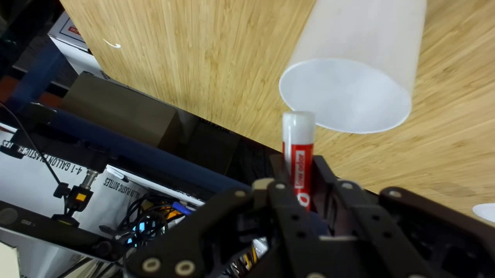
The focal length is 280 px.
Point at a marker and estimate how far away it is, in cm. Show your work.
Location: (298, 121)
Endpoints: (285, 160), (312, 160)
Apparent size = 312 − 285 = 27 px
True size ≈ 1.5 cm
Depth = focal length × true size ÷ apparent size = 280 × 1.5 ÷ 27 = 15.6 cm
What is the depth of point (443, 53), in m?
0.21
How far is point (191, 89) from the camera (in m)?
0.43
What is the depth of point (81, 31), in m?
0.39
